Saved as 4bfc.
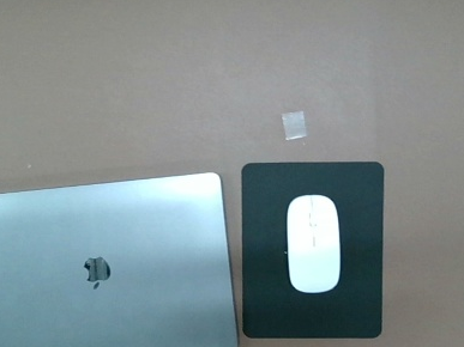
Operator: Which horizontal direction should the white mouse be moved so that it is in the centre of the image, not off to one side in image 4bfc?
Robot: Left.
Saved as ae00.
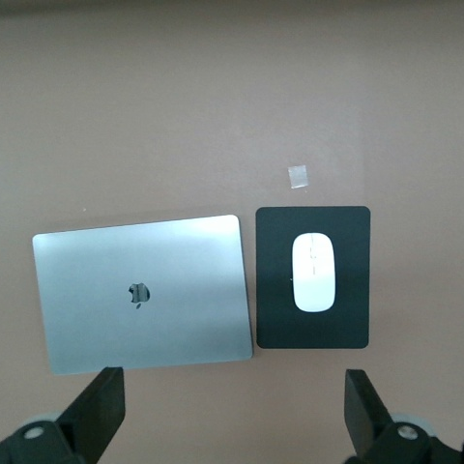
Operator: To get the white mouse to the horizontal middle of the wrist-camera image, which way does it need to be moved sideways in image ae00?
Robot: Left.
